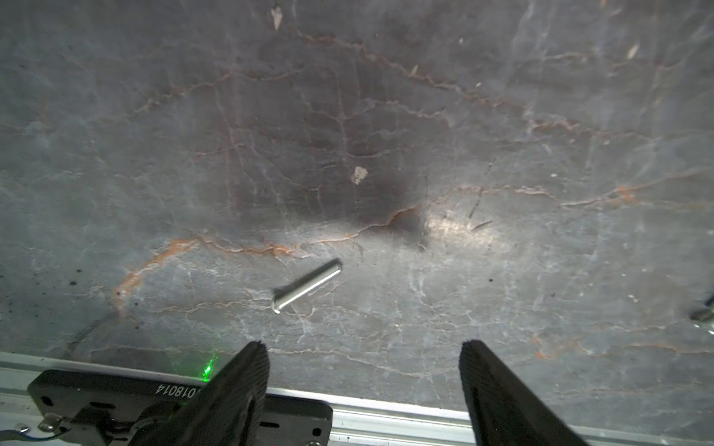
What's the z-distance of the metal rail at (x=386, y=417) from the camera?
~183 mm
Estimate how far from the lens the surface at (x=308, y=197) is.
~110 mm
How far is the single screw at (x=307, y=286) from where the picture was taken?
~128 mm
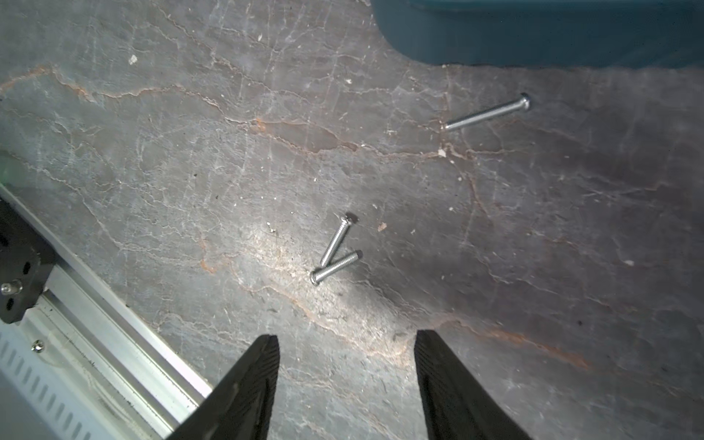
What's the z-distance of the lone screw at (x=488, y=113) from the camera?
~138 mm
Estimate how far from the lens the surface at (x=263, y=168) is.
~169 mm
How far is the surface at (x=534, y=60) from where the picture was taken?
~127 mm
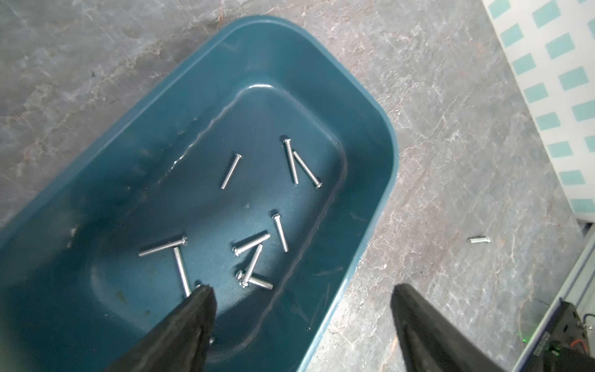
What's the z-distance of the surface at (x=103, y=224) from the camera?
~143 mm
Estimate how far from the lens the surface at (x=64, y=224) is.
~112 mm
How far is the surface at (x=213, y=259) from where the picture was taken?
~172 mm
